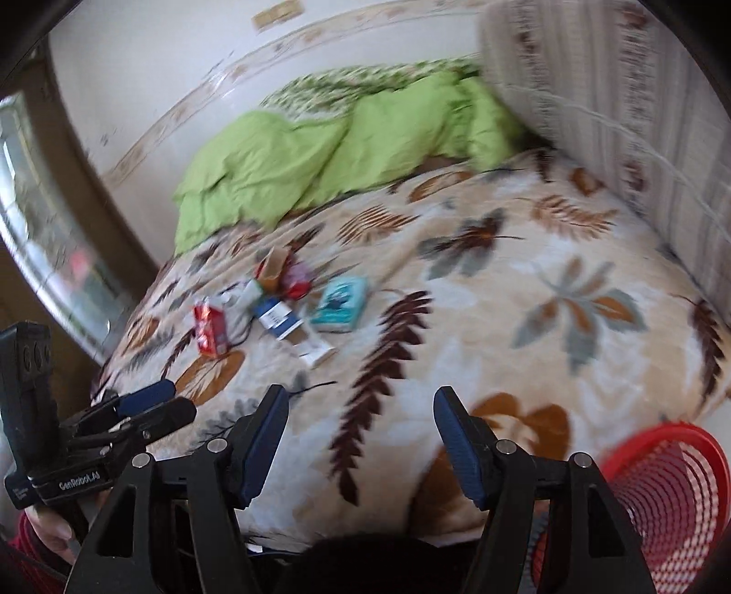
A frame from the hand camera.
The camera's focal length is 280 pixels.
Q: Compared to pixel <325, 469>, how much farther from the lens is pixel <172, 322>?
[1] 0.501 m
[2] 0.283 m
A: 2
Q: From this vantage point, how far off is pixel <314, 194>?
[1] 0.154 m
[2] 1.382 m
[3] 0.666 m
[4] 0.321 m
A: 3
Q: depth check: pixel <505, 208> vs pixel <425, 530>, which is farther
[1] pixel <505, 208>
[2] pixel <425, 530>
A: 1
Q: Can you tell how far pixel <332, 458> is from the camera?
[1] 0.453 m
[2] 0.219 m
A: 2
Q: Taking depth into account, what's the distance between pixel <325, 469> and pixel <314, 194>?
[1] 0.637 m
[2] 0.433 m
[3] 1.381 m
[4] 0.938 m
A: 1
